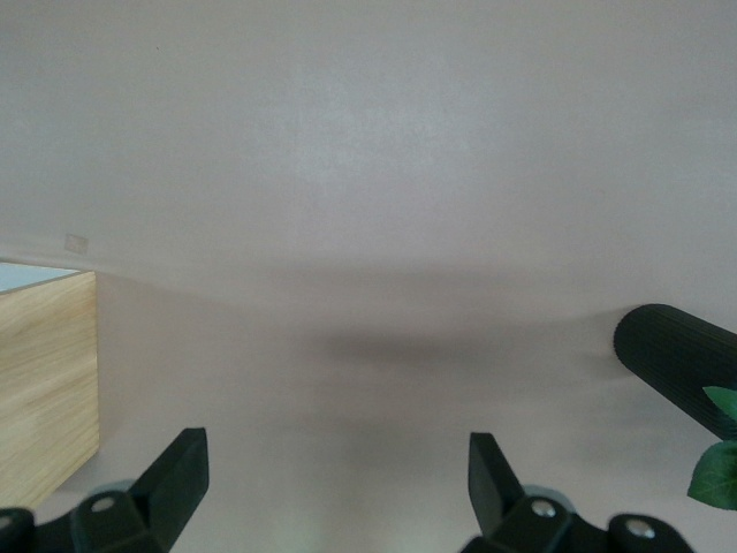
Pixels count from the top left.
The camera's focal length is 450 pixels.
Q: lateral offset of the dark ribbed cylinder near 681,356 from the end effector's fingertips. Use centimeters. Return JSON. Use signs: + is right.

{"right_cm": 31.4}

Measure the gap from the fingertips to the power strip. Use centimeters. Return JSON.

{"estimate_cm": null}

